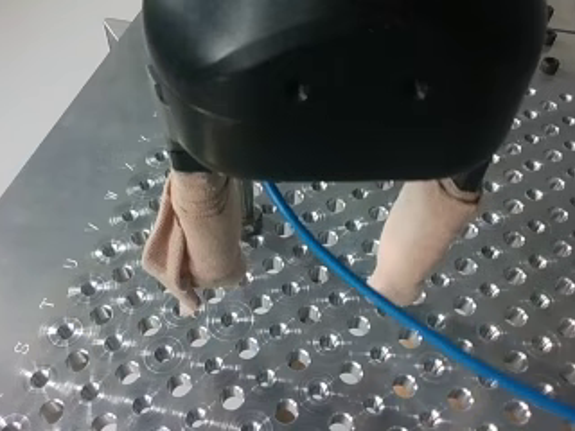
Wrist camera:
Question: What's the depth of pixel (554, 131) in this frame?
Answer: 291 millimetres

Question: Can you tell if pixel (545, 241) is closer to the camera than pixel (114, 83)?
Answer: yep

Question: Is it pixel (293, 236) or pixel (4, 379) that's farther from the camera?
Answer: pixel (293, 236)

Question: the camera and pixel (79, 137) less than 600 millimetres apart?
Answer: yep

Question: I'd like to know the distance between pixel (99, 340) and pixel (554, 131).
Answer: 245 millimetres

